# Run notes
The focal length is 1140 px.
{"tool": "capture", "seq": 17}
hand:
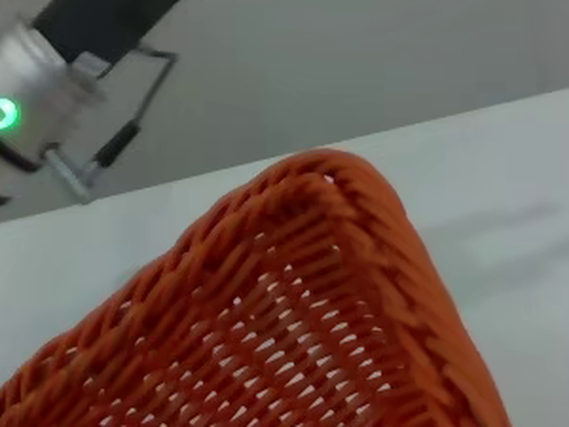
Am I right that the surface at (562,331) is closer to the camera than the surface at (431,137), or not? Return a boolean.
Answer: True
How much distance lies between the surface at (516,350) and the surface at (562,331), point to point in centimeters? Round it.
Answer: 3 cm.
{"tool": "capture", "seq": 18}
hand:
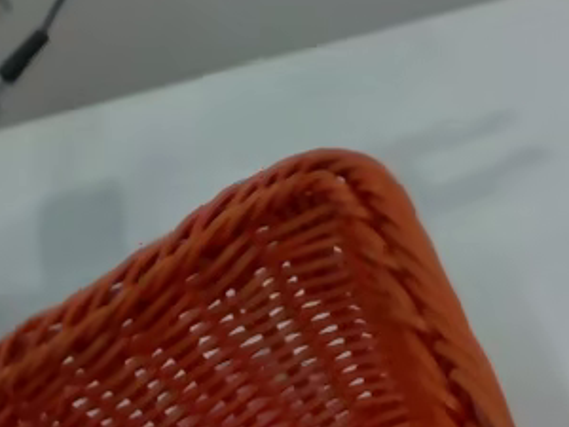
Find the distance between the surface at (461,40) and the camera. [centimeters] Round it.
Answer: 77 cm.
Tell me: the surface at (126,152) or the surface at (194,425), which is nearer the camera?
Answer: The surface at (194,425).
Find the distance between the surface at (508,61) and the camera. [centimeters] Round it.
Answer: 72 cm.
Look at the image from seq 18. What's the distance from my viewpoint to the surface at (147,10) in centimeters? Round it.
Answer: 90 cm.
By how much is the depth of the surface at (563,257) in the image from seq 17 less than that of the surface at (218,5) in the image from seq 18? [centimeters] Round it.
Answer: 25 cm.
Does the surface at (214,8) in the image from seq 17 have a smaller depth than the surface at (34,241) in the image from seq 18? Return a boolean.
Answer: False
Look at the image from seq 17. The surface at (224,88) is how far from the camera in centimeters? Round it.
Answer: 102 cm.
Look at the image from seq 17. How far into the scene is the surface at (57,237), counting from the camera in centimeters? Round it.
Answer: 81 cm.
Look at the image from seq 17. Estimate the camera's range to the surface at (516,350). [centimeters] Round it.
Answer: 59 cm.
